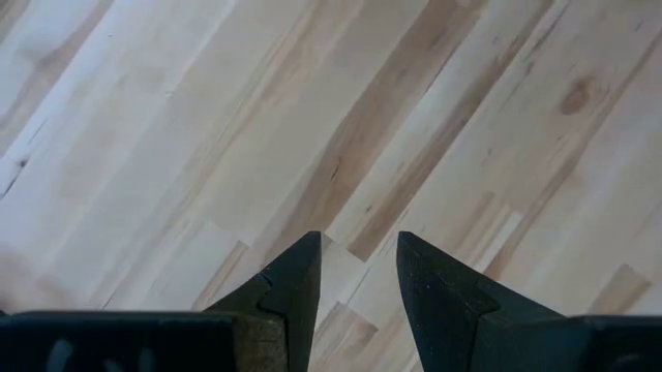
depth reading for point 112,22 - 28.9cm
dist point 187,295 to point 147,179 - 10.7cm
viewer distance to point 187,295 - 29.1cm
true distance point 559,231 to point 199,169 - 31.8cm
